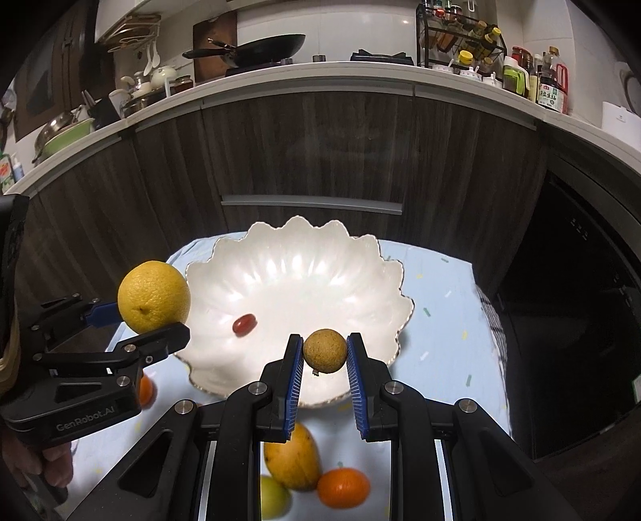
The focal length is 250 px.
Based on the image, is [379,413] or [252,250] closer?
[379,413]

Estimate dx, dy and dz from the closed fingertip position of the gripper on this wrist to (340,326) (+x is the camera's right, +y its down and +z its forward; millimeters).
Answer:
(18, 26, 173)

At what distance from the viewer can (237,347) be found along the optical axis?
28.1 centimetres

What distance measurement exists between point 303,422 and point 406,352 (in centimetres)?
14.4

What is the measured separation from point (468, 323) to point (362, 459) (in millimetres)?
217

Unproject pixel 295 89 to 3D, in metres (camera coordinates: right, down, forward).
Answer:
(-0.072, -0.465, 0.482)

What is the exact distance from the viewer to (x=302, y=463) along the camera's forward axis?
0.549 ft

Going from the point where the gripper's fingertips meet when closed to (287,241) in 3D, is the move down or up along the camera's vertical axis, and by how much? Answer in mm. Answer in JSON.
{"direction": "up", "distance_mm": 90}

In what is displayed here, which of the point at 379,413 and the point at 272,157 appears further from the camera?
the point at 272,157

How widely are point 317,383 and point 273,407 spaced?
7.36 inches

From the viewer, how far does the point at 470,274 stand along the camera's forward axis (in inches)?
13.58

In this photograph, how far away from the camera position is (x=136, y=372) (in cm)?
8.9

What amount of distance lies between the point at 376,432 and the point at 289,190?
710mm

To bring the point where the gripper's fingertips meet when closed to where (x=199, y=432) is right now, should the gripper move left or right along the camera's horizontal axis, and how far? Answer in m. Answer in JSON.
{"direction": "left", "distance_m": 0.039}

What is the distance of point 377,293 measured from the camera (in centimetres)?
30.3

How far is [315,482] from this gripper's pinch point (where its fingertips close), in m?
0.147

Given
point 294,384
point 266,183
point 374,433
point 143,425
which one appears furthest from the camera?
point 266,183

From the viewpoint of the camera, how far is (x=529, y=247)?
531 millimetres

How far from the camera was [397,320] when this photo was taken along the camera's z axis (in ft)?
0.810

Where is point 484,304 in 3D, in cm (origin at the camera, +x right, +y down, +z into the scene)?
(24.0, 4.3, 31.5)

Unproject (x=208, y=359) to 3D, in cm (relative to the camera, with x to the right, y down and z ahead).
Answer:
(-13.2, 9.5, 25.0)

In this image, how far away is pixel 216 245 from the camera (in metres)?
0.333

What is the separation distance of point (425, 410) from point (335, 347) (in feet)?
0.180

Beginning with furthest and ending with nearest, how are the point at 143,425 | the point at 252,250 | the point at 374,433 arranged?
the point at 252,250 → the point at 143,425 → the point at 374,433

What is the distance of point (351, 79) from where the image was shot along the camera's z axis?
444mm

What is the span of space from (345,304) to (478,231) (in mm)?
568

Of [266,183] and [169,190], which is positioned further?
[169,190]
